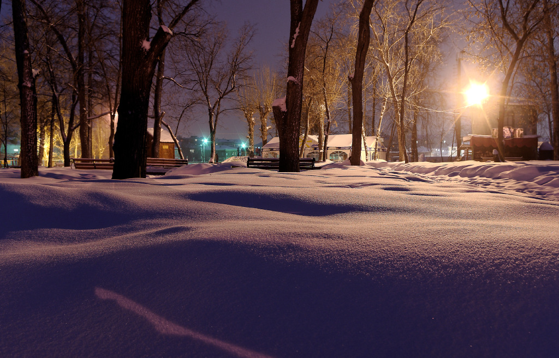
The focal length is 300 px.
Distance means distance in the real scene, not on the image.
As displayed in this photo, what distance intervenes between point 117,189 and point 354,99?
9.84 metres

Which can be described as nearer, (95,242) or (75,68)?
(95,242)

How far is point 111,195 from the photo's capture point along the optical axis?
8.91 ft

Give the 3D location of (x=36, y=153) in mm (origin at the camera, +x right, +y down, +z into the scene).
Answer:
(-5603, -579, 6895)

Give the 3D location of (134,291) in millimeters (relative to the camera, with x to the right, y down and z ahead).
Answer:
(-551, 427, 1137)

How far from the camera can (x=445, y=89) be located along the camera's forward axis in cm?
2616

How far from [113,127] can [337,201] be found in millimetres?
13975

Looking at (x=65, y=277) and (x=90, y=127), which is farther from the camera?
(x=90, y=127)

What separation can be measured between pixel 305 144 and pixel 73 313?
106ft

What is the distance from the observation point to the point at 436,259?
1276mm

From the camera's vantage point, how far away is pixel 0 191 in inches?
102

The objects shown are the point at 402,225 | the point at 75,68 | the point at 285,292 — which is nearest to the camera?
the point at 285,292

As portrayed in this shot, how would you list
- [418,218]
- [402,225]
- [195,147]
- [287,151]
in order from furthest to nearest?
[195,147] → [287,151] → [418,218] → [402,225]

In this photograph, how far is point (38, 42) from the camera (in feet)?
38.8

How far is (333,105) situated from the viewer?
26031 millimetres

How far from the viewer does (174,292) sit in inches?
44.1

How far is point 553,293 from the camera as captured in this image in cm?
105

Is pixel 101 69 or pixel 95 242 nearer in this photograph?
pixel 95 242

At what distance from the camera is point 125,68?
5.53m

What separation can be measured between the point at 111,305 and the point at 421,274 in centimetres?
115

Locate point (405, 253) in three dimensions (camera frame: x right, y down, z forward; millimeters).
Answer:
(567, 333, 1344)

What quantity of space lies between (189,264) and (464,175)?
30.3ft

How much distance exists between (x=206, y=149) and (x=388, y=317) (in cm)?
8127
